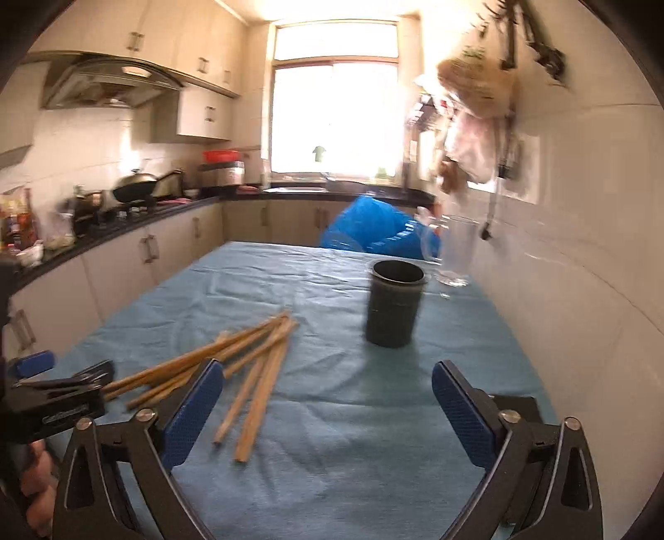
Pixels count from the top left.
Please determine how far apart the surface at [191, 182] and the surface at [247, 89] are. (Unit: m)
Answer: around 1.013 m
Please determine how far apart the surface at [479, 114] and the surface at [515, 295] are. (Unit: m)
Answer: around 0.503 m
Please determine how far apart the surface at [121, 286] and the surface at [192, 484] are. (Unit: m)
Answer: around 1.115 m
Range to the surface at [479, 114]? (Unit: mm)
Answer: around 485 mm
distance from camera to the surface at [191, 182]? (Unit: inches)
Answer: around 73.8 in
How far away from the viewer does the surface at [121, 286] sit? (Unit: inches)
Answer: around 34.6 in
